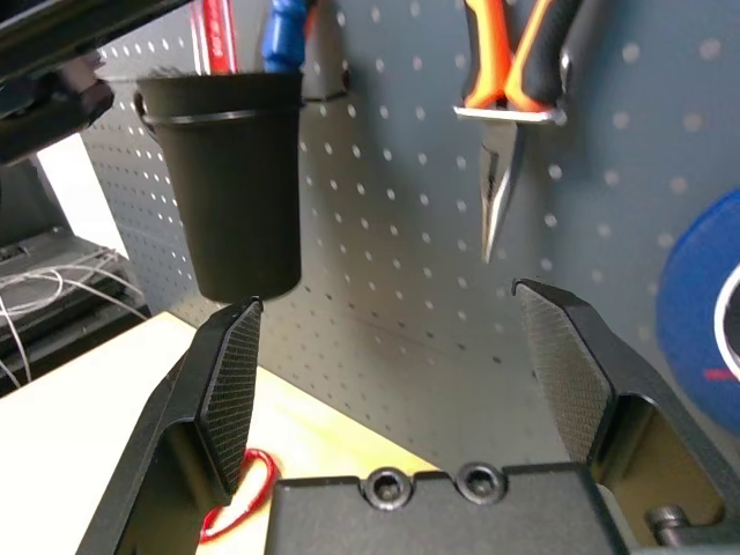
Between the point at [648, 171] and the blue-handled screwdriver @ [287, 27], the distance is seven inches.
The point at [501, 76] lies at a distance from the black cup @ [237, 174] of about five inches.
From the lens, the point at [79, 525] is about fifteen inches away.
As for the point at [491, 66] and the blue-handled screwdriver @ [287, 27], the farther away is the blue-handled screwdriver @ [287, 27].
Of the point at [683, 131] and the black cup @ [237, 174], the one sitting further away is the black cup @ [237, 174].
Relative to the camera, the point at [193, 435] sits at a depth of three inches.
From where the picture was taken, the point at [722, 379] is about eight inches away.
